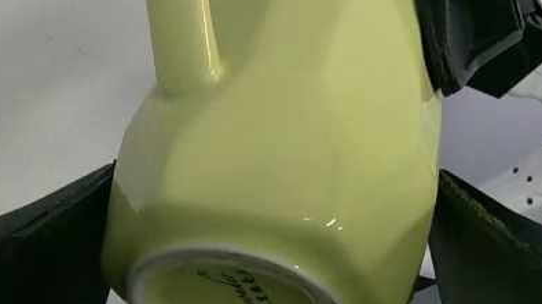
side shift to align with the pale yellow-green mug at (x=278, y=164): right: 3mm
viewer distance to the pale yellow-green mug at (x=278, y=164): 97mm
